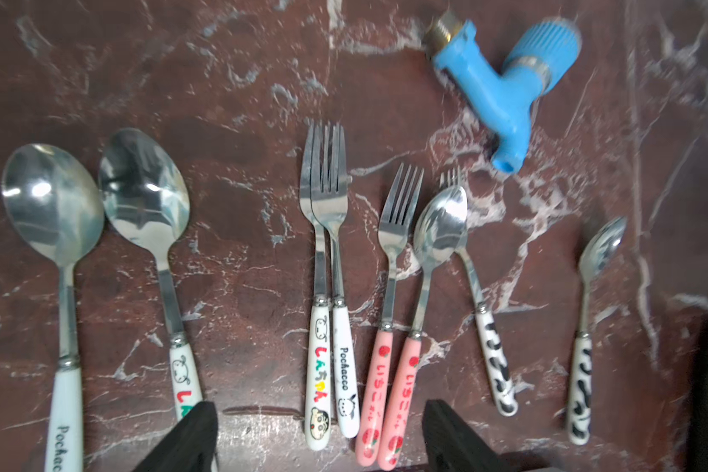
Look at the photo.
Prompt: The outer handle at 394,425, relative to the gripper: left side or right side?
Response: right

Prompt: Measure the sideways offset of the fork at 330,178 from the jaws. [centimeters]
Response: right by 0.6

Prompt: what's the forward distance to the white ceramic handle at 63,439 from the fingertips along the approach axis
[centimeters]
Response: 1.9

Prompt: in gripper frame, up/down to the white ceramic handle at 63,439, in centimeters?
Response: down by 4.6

Prompt: to point at the spoon at 49,194 how must the gripper move in left right and up down
[centimeters]
Response: left by 11.6, up by 5.3

Prompt: What's the approach distance from the fingertips to the fork at 330,178, in centimeters?
Response: 11.2

